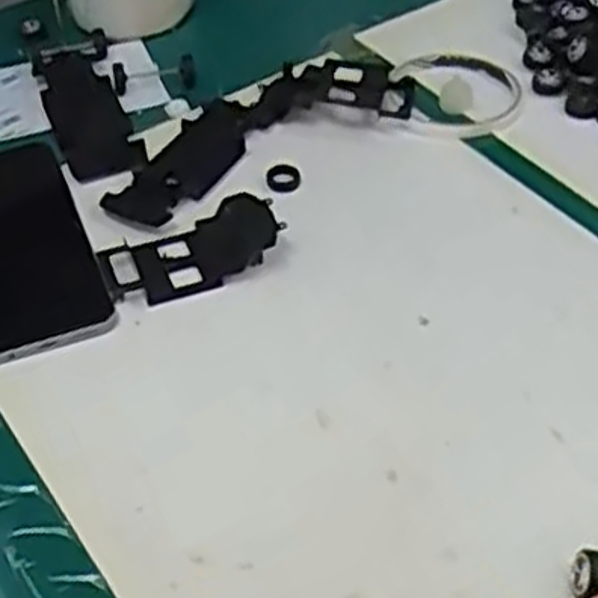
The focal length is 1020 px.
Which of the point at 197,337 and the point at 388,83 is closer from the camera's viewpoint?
the point at 197,337

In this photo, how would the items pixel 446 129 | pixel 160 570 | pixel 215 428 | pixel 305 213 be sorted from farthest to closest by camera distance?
1. pixel 446 129
2. pixel 305 213
3. pixel 215 428
4. pixel 160 570

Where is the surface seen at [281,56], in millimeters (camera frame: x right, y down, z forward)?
(-12, -159, 669)

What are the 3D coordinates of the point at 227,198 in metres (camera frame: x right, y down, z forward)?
(-0.040, -0.056, 0.570)

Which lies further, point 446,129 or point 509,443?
point 446,129

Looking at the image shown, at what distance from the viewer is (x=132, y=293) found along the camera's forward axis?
20.79 inches

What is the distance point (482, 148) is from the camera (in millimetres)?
627

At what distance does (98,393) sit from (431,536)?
0.558 ft

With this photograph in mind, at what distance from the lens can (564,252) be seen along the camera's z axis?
568 mm

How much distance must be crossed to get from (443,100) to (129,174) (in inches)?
7.89

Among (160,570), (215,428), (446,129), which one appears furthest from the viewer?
(446,129)

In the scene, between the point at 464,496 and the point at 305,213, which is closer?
the point at 464,496

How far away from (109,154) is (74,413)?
191 mm

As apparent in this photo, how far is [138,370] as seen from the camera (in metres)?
0.504

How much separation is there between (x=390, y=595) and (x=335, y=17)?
1.442 feet

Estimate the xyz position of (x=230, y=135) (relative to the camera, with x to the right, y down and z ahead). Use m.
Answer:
(-0.042, -0.099, 0.618)

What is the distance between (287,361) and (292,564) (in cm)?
10.5

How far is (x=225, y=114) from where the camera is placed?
0.635 m

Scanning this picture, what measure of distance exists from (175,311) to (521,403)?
17.7 cm

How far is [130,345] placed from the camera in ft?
1.689

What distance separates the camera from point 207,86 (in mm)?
657

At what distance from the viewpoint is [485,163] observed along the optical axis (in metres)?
0.615

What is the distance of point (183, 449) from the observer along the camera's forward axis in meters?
0.465
